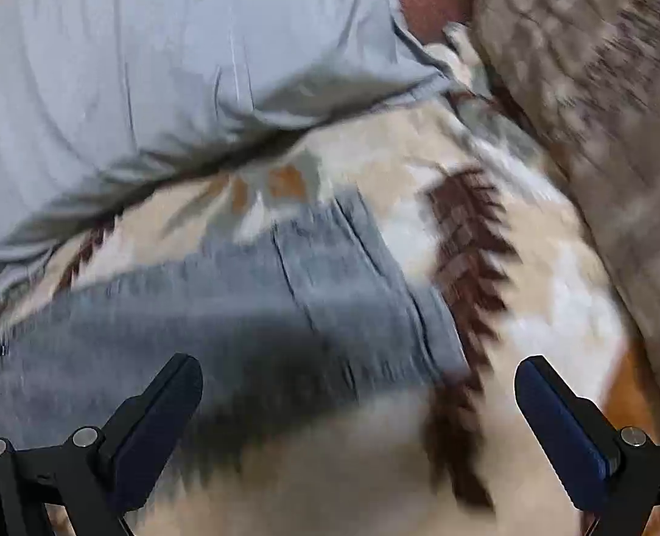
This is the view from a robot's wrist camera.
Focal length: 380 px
Operator: How much depth separates the spot at pixel (574,454) from the spot at pixel (444,492) in millimeters?
Robot: ~90 millimeters.
Operator: Estimate depth: the pale grey-blue pillow at (167,44). I need it in millimeters.
Robot: ~244 millimeters.
Operator: What's the z-distance of the spot at pixel (208,477) from the camera in millimeters?
Robot: ~196 millimeters.
Operator: Which is further off, the spot at pixel (488,44) or the spot at pixel (481,431)?
Robot: The spot at pixel (488,44).
Operator: How far is the spot at pixel (179,229) from where the picture was taken in millimeters?
Robot: ~313 millimeters.
